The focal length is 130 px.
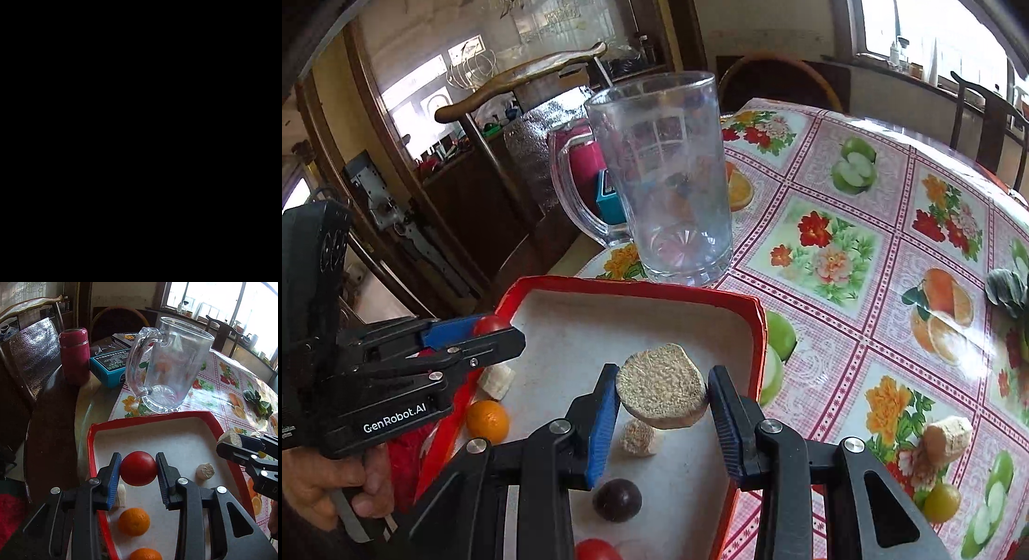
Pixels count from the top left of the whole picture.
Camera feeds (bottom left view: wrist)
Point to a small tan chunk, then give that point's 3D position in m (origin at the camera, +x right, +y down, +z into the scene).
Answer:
[205,471], at (0.091, 0.069, 0.156)

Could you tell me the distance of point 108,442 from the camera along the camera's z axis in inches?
6.85

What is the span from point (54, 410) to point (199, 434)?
28.7 cm

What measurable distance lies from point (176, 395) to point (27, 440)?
11.45 inches

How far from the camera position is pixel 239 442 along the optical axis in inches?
5.10

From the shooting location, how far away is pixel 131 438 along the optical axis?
185 mm

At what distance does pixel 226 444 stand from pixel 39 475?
26.8cm

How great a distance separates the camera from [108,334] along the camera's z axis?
1.357 meters

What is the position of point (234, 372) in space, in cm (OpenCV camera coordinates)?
(33.6, -17.1, 35.1)

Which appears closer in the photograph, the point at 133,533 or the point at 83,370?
the point at 133,533

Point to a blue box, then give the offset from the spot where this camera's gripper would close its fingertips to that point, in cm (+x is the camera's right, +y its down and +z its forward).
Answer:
(110, 366), offset (-5.3, -14.1, 10.7)

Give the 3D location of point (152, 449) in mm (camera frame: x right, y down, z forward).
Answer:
(19, 40, 183)

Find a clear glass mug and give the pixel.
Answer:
(170,367)

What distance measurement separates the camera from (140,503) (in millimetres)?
137

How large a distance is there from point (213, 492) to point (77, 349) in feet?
0.987

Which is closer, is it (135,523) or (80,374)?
(135,523)

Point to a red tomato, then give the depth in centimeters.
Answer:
(138,468), 10.1 centimeters

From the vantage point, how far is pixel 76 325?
3.359 feet

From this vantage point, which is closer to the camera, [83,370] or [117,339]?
[83,370]

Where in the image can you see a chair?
[16,337]

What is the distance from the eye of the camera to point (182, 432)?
0.681 ft

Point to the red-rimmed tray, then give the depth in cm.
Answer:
[90, 440], 14.9 cm

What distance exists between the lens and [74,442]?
7.94 inches
